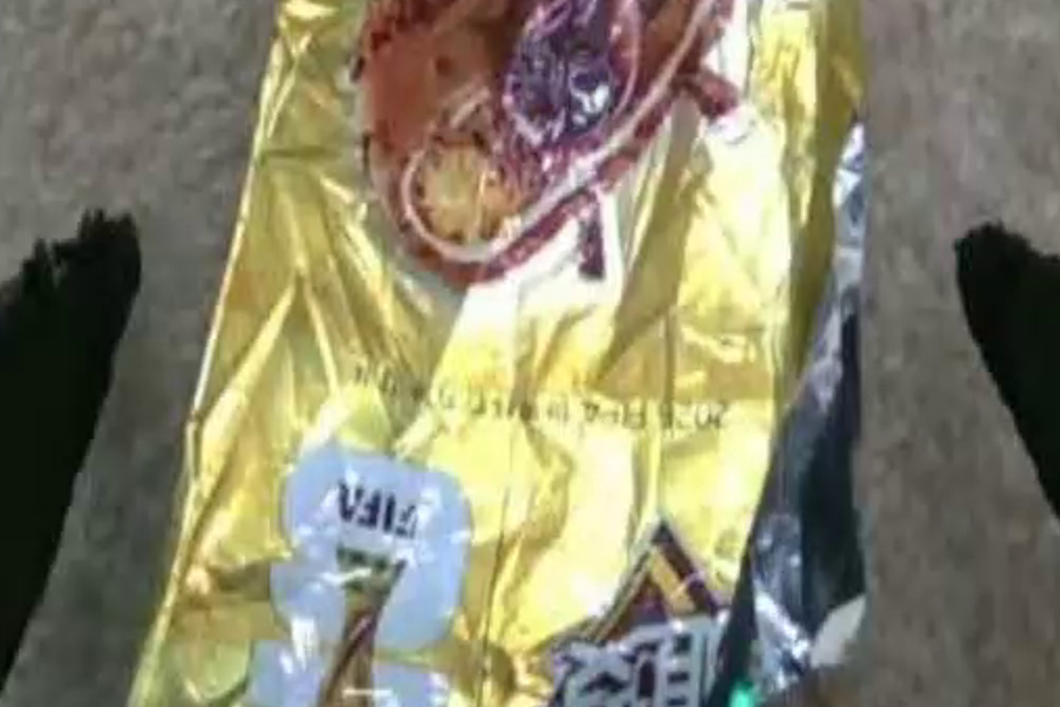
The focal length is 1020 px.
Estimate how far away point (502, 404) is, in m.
0.11
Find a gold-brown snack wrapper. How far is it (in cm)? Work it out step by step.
Pixel: (515, 513)
Opposite edges: (250, 170), (851, 296)
Apparent size = √((851 − 250)² + (296 − 170)²) = 614 px
Physical size ≈ 7.0 cm
Depth = focal length × physical size ÷ apparent size = 1020 × 7.0 ÷ 614 = 11.6 cm
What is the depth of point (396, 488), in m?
0.11
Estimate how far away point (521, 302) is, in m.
0.11
